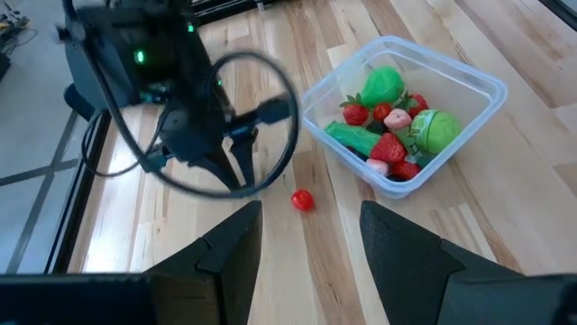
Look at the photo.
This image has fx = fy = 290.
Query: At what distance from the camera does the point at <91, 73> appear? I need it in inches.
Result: Maybe 9 in.
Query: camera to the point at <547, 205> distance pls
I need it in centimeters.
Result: Its depth is about 28 cm.
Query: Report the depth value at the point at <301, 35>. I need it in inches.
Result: 20 in, roughly.
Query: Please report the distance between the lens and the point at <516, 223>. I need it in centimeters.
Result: About 28 cm from the camera.
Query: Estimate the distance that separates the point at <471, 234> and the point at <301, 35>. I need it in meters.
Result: Straight line: 0.41 m.
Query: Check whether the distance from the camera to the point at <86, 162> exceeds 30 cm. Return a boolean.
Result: true
